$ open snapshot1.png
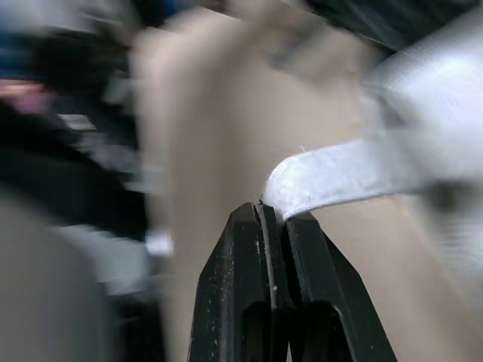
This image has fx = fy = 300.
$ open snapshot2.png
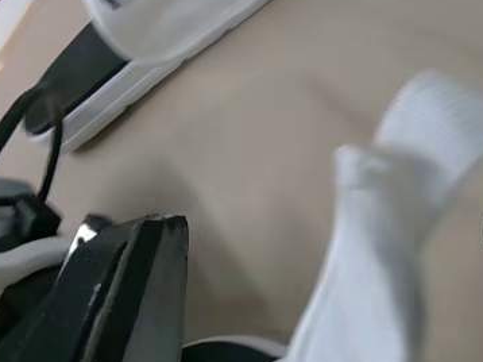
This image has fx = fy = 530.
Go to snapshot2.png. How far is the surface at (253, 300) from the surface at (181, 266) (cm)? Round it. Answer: roughly 15 centimetres
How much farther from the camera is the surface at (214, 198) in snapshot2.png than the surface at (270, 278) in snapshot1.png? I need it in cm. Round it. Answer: 22 centimetres
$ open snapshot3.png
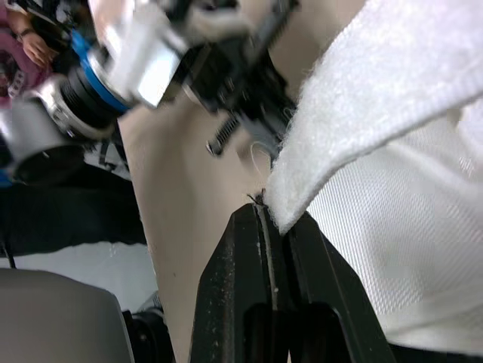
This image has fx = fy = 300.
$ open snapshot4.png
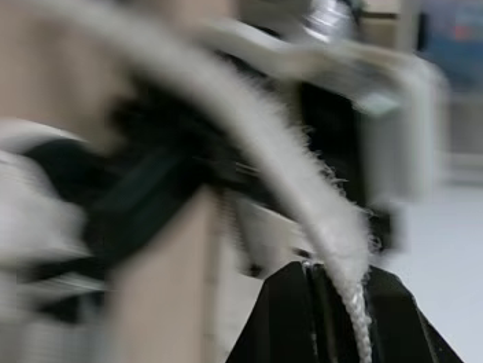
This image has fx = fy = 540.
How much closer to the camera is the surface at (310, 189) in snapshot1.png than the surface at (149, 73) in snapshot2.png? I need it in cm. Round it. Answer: 26 centimetres
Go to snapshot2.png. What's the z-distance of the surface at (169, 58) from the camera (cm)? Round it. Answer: roughly 32 centimetres
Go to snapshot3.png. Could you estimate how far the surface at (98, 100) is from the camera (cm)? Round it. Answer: roughly 24 centimetres
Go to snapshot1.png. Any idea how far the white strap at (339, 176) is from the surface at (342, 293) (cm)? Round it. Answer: roughly 3 centimetres
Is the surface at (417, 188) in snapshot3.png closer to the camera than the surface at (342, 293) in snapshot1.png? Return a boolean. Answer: false
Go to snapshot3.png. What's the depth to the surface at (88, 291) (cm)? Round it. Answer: roughly 32 centimetres
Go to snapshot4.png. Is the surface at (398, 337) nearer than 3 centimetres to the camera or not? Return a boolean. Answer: false
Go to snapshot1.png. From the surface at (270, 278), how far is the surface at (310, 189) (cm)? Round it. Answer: roughly 3 centimetres
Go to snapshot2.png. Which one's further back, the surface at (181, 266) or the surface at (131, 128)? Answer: the surface at (131, 128)
